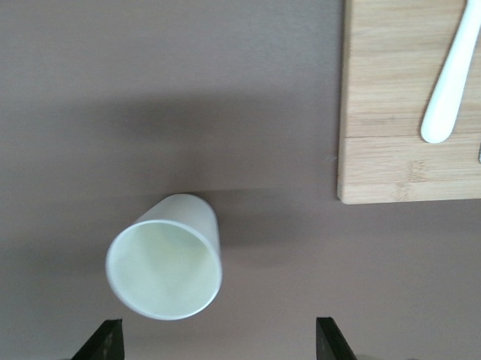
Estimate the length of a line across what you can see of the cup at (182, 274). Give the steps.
Real size ~ 7.7 cm
Edge pixels: (137, 219), (207, 305)
Apparent size = sqrt((207 - 137)**2 + (305 - 219)**2) = 111 px
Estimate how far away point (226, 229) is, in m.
0.29
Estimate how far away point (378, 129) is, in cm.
24.9
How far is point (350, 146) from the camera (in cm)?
25.4
